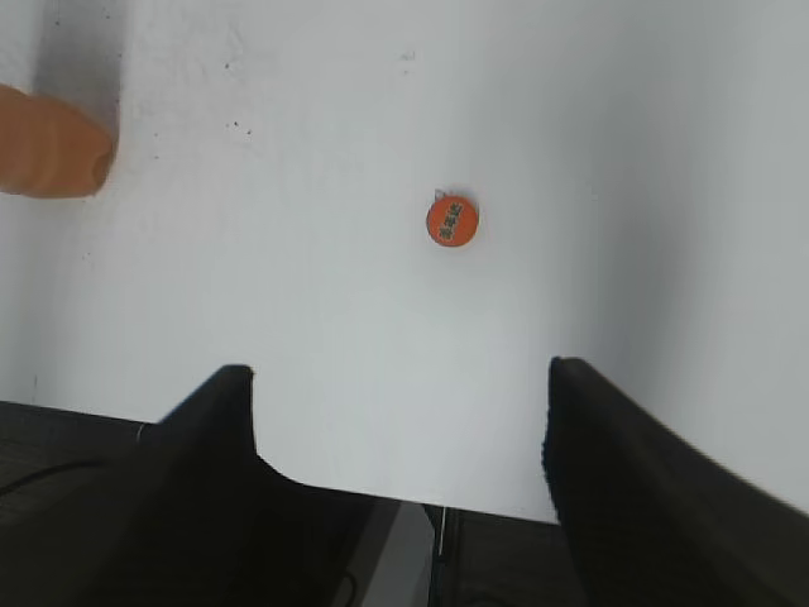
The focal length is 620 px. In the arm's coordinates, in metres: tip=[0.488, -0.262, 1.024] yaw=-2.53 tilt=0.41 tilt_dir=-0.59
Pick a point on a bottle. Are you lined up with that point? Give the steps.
Bottle: at (57, 152)
Going straight down, the gripper lands at: (458, 302)
Gap right in the picture ≈ -0.220 m
Gap up in the picture ≈ 0.085 m
Picture right, in the arm's axes = (cos(yaw), sin(yaw)) = (cos(-2.53), sin(-2.53)) = (-0.819, -0.574)
Picture up, in the arm's axes = (-sin(yaw), cos(yaw)) = (0.574, -0.819)
Move = gap right × picture right + gap up × picture up = -0.220 × (-0.819, -0.574) + 0.085 × (0.574, -0.819) = (0.229, 0.057) m
Target = tip + move = (0.488, -0.262) + (0.229, 0.057) = (0.717, -0.205) m
Distance to move = √(0.229² + 0.057²) = 0.236 m
Lined up (within 0.02 m)? 0.236 ≥ 0.02, so no
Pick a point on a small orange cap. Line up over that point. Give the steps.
Small orange cap: at (453, 215)
Going straight down, the gripper lands at: (458, 302)
Gap right in the picture ≈ -0.002 m
Gap up in the picture ≈ 0.051 m
Picture right, in the arm's axes = (cos(yaw), sin(yaw)) = (cos(-2.53), sin(-2.53)) = (-0.819, -0.574)
Picture up, in the arm's axes = (-sin(yaw), cos(yaw)) = (0.574, -0.819)
Move = gap right × picture right + gap up × picture up = -0.002 × (-0.819, -0.574) + 0.051 × (0.574, -0.819) = (0.031, -0.041) m
Target = tip + move = (0.488, -0.262) + (0.031, -0.041) = (0.519, -0.303) m
Distance to move = √(0.031² + (-0.041)²) = 0.051 m
Lined up already (within 0.02 m)? 0.051 ≥ 0.02, so no
